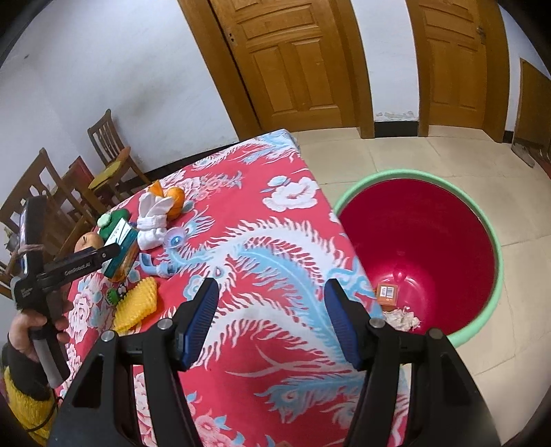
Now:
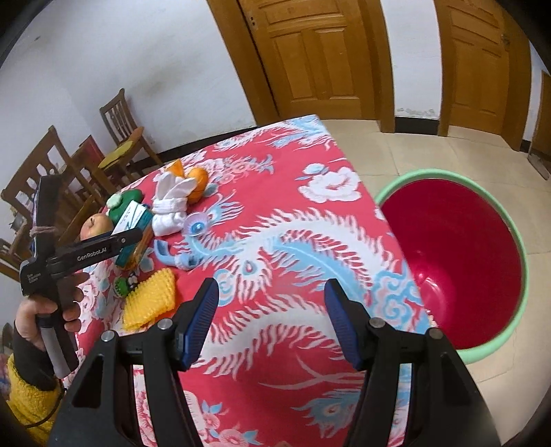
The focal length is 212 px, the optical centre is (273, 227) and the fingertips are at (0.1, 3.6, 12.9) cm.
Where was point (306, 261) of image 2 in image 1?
[265, 264]
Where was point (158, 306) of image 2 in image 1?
[142, 309]
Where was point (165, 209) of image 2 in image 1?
[147, 226]
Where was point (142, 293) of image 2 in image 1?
[129, 300]
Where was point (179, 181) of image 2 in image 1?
[158, 200]
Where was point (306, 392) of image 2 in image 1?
[266, 379]
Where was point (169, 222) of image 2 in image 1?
[151, 237]
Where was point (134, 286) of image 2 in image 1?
[123, 295]
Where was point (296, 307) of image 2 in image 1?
[256, 304]
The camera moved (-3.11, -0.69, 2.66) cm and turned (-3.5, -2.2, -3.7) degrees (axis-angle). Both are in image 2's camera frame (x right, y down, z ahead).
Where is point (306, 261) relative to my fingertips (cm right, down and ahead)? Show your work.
Same point in image 1: (265, 264)
Lens distortion: small
With the camera's turn undone = (265, 264) rotated by (3.5, 2.2, 3.7) degrees = (271, 250)
Shift in x = 271 - 306 = -35 px
Pixels from centre = 271 - 273 = -2 px
Depth = (focal length * move right - pixels from centre * move ahead) / shift = (212 * (-3.11) - (-2) * 2.66) / (-35) = (-659.32 - (-5.32)) / (-35) = -654 / (-35) = 18.7 cm
Right of the camera = (x - centre x) * depth / focal length = (306 - 273) * 18.7 / 212 = 2.9 cm
Down from the camera = (y - centre y) * depth / focal length = (261 - 227) * 18.7 / 212 = 3.0 cm
Offset = (right, down, depth) - fingertips = (2.9, 3.0, 18.7) - (0.1, 3.6, 12.9) = (2.8, -0.6, 5.8) cm
Is that point where the fingertips would close? no
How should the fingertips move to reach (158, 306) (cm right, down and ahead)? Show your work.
Same point in image 1: (142, 309)
Lens distortion: too large to triangulate
Depth by eye ~ 17.4 cm
Right of the camera ~ -11.1 cm
Down from the camera ~ 7.8 cm
Offset = (right, down, depth) - fingertips = (-11.1, 7.8, 17.4) - (0.1, 3.6, 12.9) = (-11.2, 4.2, 4.5) cm
Is that point where the fingertips would close? no
